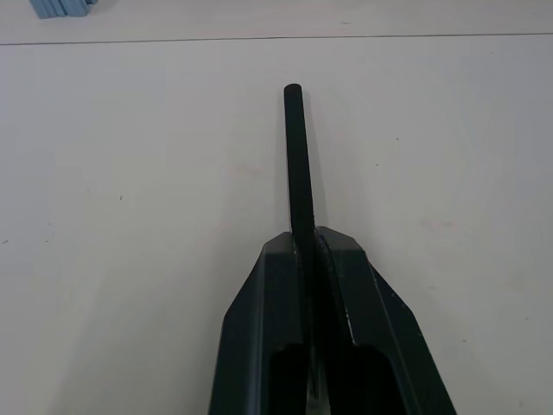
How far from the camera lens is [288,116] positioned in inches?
4.93

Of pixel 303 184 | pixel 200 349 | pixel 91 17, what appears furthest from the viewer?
pixel 91 17

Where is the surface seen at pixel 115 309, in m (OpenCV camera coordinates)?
(-0.043, 0.027, 0.090)

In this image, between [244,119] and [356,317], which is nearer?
[356,317]

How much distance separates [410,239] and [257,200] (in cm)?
4.7

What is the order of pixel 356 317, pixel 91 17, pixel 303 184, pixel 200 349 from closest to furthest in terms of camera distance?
pixel 356 317 < pixel 200 349 < pixel 303 184 < pixel 91 17

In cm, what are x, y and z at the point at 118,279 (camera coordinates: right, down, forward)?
(-4.4, 2.1, 9.5)

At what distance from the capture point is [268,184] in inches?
4.33

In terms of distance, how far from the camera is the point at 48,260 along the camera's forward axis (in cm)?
9.9

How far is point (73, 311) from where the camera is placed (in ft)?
0.296

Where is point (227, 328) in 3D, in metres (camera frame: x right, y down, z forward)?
(-0.009, 0.023, 0.064)

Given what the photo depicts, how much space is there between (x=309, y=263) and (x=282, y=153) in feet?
0.137

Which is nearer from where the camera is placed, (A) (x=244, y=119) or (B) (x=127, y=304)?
(B) (x=127, y=304)

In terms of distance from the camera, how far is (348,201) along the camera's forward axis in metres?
0.106

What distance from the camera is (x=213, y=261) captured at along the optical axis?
3.80 inches

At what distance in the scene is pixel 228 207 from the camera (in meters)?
0.106

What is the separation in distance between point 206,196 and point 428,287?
0.070 m

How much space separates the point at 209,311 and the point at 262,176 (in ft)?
0.149

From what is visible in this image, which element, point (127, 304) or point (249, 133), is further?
point (249, 133)

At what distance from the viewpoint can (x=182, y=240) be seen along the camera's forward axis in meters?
0.101

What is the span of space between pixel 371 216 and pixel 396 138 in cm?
3.4

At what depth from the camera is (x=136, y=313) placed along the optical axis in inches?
3.51

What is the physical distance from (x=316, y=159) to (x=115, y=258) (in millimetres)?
70
